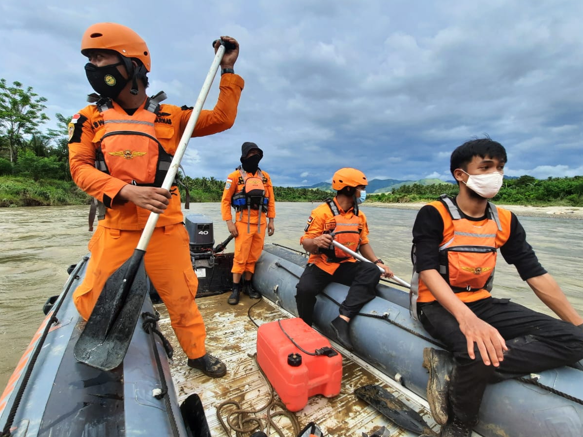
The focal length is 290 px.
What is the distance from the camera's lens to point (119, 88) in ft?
5.24

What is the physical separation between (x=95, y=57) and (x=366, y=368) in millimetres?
2748

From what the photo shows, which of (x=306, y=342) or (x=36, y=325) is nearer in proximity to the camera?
(x=306, y=342)

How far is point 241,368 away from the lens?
7.36 feet

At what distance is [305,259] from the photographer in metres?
3.62

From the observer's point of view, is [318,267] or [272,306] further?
[272,306]

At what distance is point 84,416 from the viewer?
1.11 m

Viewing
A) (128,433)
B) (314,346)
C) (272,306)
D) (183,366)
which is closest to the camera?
(128,433)

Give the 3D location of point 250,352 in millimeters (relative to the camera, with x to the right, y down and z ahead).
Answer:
(-348, 1148, 2466)

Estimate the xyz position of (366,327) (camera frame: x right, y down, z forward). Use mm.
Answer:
(575, 841, 2233)

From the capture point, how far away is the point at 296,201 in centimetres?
7344

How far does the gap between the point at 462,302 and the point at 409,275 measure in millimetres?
5081

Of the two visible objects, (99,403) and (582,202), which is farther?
(582,202)

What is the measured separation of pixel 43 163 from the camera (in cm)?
2580

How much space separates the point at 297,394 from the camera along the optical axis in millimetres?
1718

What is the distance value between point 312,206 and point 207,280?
143ft

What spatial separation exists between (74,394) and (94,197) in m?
0.94

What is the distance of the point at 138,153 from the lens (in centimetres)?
160

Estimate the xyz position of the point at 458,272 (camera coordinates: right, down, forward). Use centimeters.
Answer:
(96, 32, 169)

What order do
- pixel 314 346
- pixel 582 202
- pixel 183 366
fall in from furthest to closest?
pixel 582 202 > pixel 183 366 > pixel 314 346

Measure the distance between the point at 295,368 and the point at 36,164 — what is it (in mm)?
33125

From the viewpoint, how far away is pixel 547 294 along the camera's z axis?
1.68 m

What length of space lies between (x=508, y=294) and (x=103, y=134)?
635cm
